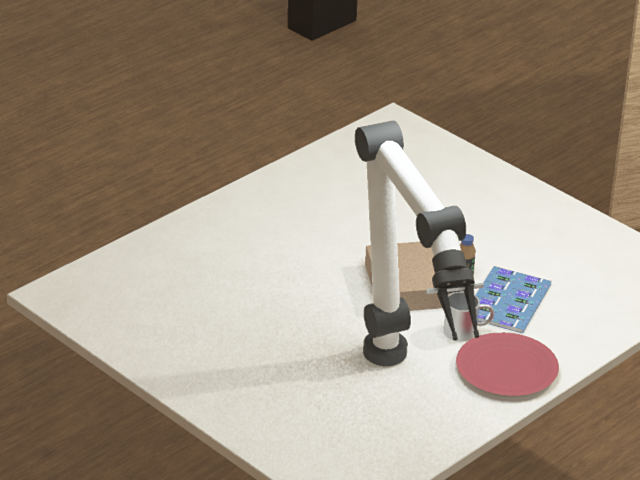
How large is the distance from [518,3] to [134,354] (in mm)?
3128

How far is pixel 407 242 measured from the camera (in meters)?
4.990

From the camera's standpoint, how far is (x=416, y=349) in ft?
15.559

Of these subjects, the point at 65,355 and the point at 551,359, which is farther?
the point at 65,355

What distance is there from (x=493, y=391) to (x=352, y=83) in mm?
2481

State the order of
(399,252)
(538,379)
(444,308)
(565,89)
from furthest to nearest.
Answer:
(565,89), (399,252), (538,379), (444,308)

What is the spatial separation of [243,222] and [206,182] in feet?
4.200

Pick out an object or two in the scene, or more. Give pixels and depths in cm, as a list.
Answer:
- mug (464, 317): 473.3 cm
- book (511, 298): 489.4 cm

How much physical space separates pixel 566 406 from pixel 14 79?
230.7 cm

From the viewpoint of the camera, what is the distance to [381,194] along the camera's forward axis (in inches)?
178.06

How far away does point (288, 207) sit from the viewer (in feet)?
17.061

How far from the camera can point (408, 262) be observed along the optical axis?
492.2 cm

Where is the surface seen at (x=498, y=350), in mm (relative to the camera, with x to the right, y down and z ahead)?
(400, 248, 4742)

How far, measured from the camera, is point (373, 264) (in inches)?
181.16

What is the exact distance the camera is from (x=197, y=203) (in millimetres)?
5202

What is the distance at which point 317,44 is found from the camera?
7.128m

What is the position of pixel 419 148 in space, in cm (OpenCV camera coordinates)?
(25.6, -23.5, 544.5)

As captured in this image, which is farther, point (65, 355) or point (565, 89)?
point (565, 89)
